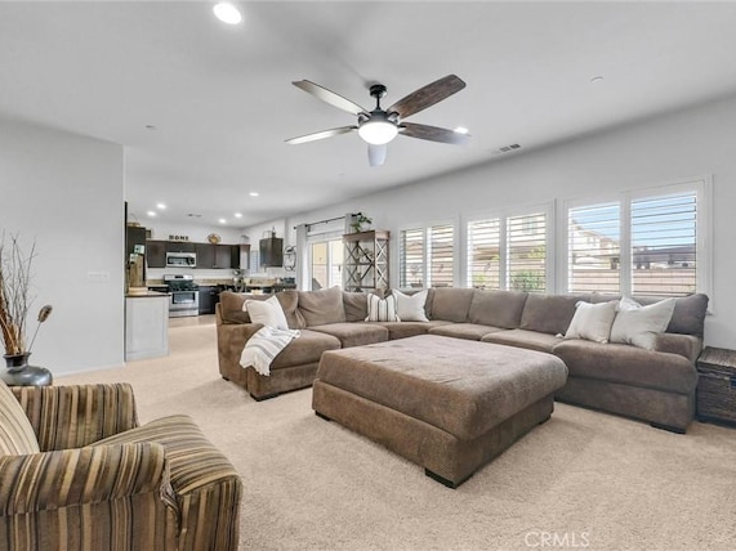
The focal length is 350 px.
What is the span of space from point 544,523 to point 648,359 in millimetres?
1729

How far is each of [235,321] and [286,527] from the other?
2.57 metres

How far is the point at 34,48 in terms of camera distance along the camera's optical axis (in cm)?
238

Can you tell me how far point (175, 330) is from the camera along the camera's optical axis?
23.6 ft

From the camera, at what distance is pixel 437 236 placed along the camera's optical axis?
5.40m

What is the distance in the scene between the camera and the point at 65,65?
2.56 meters

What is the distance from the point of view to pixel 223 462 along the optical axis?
1277mm

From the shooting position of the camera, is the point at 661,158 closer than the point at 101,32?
No

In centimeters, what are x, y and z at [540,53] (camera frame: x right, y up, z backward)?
(117, 150, -233)

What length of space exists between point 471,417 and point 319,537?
0.89 meters

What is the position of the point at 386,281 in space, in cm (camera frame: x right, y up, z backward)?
(33, -10, -619)

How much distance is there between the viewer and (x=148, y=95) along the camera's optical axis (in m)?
2.99

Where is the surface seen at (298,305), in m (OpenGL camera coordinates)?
(-0.86, -0.38, -4.40)

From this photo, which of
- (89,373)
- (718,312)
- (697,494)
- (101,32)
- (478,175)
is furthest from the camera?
(478,175)

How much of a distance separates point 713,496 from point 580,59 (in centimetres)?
272

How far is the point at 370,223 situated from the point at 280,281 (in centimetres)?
397

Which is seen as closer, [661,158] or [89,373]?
[661,158]

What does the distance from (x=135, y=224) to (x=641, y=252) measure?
26.5 ft

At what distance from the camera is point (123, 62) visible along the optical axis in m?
2.52

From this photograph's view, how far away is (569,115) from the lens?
3240 mm

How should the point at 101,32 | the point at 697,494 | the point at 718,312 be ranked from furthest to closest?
the point at 718,312
the point at 101,32
the point at 697,494

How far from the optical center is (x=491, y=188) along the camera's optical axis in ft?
15.4
